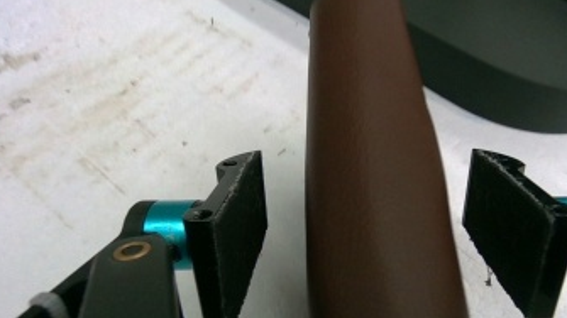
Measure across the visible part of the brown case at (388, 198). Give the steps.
True size ≈ 3.1 cm
Endpoints: (306, 205), (446, 194)
Apparent size = √((446 − 306)² + (205 − 194)²) = 140 px
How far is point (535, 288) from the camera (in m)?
0.08
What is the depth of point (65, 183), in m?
0.15
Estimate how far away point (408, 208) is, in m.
0.07
